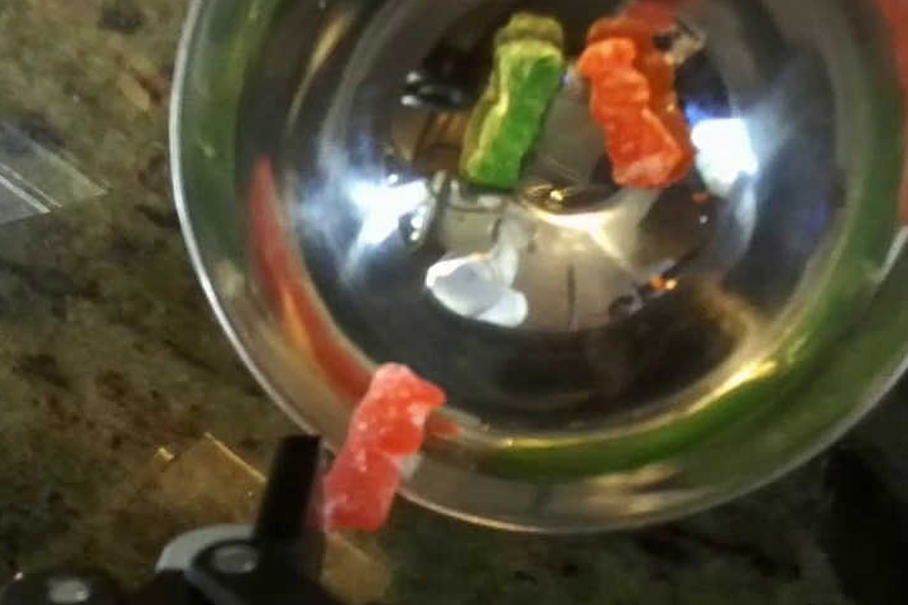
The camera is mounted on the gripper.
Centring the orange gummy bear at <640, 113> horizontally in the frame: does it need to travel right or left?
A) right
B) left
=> B)
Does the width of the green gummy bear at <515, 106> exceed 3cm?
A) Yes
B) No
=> B)
